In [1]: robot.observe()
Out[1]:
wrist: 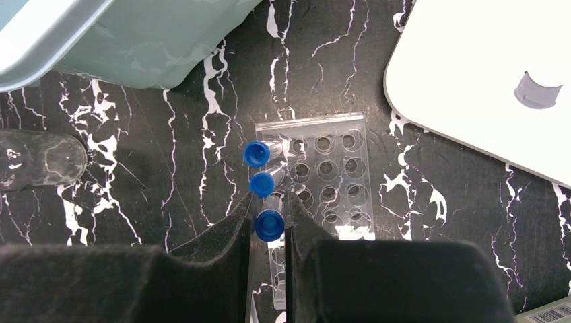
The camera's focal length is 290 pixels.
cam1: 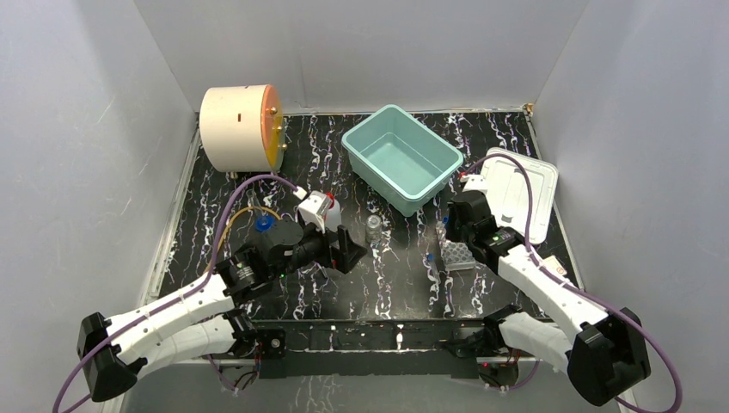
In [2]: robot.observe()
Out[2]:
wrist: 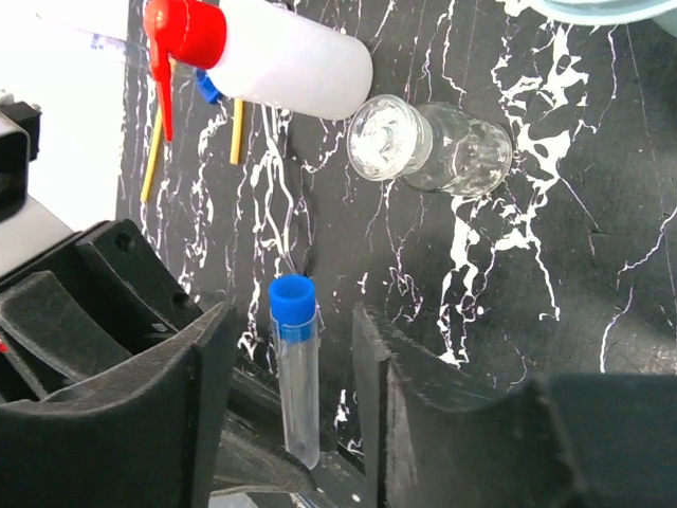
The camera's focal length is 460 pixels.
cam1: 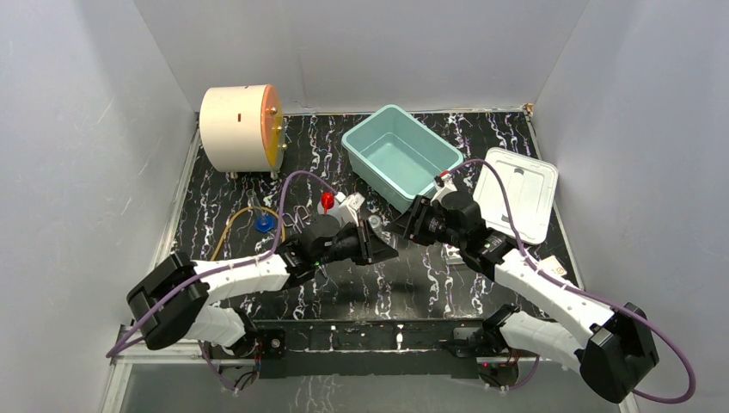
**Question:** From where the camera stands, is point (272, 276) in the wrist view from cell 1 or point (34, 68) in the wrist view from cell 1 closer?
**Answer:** point (34, 68) in the wrist view from cell 1

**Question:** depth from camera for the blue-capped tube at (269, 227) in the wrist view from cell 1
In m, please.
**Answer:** 0.12 m

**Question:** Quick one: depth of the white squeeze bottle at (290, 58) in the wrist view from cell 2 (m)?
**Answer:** 0.27 m

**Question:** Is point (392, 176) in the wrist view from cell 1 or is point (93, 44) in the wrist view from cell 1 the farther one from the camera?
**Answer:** point (392, 176) in the wrist view from cell 1

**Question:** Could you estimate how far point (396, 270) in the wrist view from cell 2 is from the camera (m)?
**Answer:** 0.32 m

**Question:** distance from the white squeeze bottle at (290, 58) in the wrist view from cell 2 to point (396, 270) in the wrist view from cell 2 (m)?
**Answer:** 0.15 m

